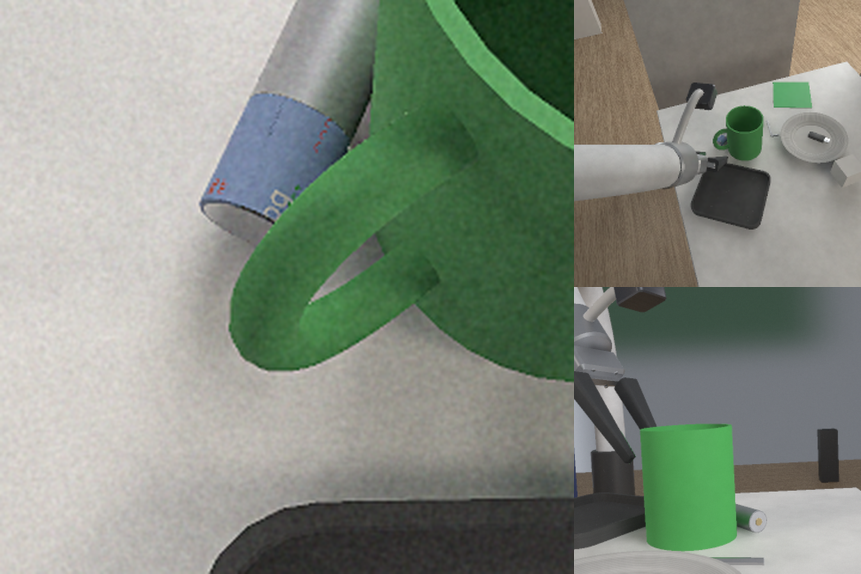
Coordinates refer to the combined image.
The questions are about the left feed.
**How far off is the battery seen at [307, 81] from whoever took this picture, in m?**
0.228 m

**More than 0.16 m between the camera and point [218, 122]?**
yes

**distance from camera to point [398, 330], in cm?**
23.6 cm

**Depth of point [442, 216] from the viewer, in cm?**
18.6 cm

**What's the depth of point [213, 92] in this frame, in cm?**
25.1 cm

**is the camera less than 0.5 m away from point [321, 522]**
yes

